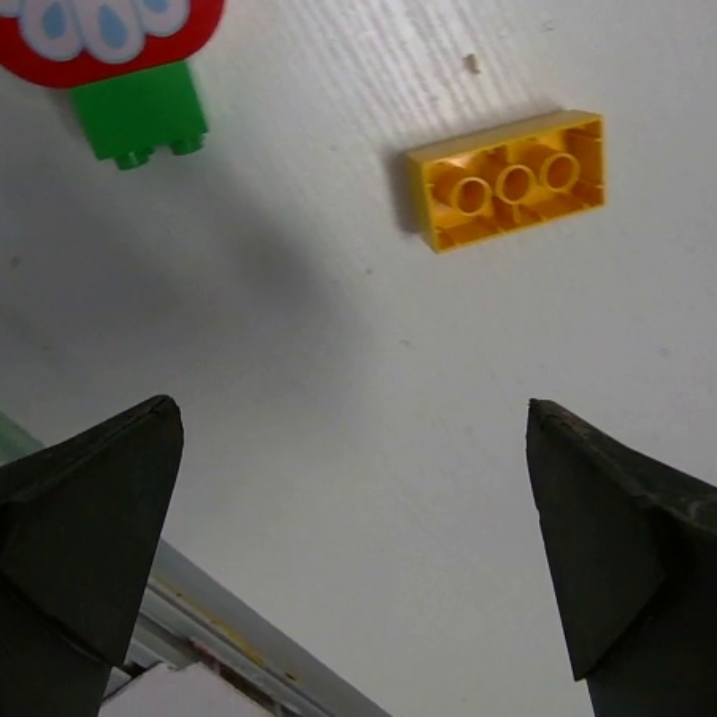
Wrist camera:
Is it wrong to say that the orange-yellow lego at x=517, y=176 sits right of the green lego at x=137, y=113 from the camera's point of view? no
Scanning the camera image from right to left, does the green lego at x=137, y=113 show up earlier than the gripper? no
